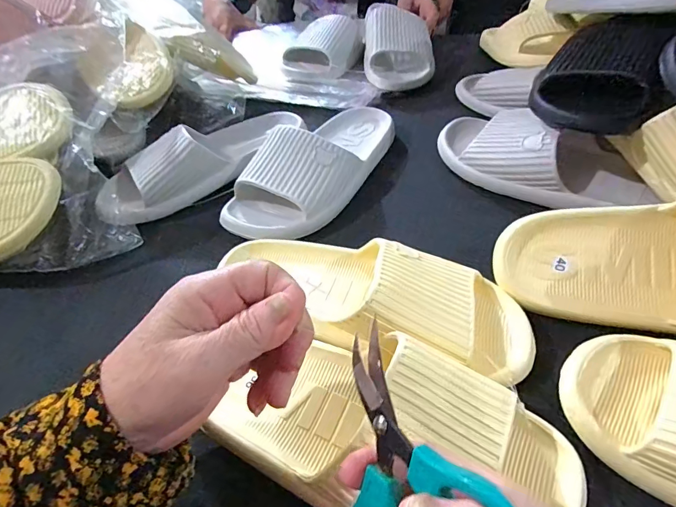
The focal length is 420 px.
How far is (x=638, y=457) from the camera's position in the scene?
235 millimetres

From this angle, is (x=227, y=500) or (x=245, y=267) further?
(x=227, y=500)

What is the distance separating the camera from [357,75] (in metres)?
0.68

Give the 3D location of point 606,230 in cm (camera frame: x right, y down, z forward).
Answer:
(20.8, -1.8, 32.4)

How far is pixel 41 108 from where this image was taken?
0.41 meters

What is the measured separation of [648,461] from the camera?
0.762 feet

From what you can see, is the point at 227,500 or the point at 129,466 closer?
the point at 129,466

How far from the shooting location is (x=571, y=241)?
0.33 meters

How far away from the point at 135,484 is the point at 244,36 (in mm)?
855

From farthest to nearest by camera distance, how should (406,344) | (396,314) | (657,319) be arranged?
(657,319), (396,314), (406,344)

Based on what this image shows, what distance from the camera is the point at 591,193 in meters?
0.41

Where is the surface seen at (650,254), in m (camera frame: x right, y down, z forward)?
(0.236, 0.001, 0.316)

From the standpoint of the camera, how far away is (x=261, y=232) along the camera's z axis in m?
0.41

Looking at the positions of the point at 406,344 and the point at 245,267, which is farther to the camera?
the point at 406,344

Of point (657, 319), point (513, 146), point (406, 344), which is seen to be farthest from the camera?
point (513, 146)

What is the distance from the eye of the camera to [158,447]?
7.85 inches

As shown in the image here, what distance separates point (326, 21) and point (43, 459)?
0.70 metres

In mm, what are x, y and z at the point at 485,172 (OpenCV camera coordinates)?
(158, -87, 448)

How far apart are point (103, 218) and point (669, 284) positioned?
0.49 m

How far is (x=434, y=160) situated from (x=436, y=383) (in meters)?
0.33

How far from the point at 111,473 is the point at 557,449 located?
23.7cm

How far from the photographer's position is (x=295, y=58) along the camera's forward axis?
67.7 cm

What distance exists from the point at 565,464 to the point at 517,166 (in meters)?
0.28
